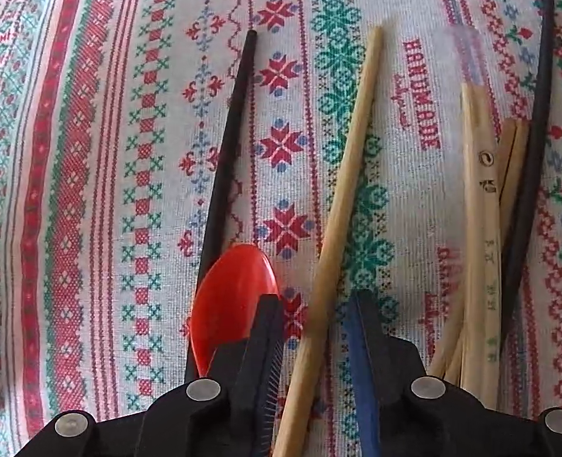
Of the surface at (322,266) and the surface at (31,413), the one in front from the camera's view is the surface at (322,266).
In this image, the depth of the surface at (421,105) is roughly 5.0 inches.
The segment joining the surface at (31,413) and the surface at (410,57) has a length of 8.7 inches.
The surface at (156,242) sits 6.0 inches from the camera.
